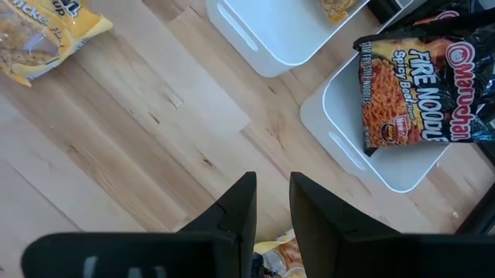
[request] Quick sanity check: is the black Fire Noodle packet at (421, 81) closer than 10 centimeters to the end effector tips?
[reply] Nope
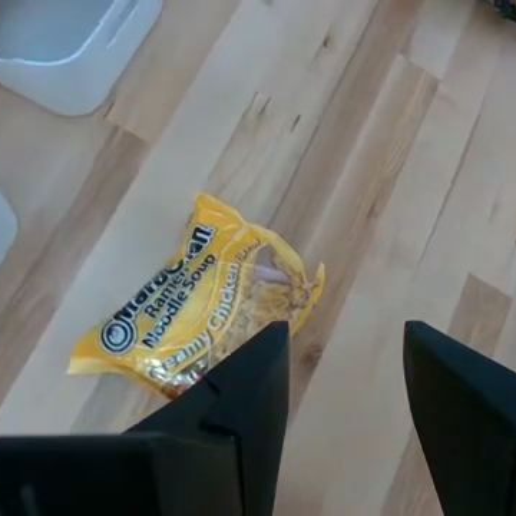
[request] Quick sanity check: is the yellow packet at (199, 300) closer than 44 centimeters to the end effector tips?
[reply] Yep
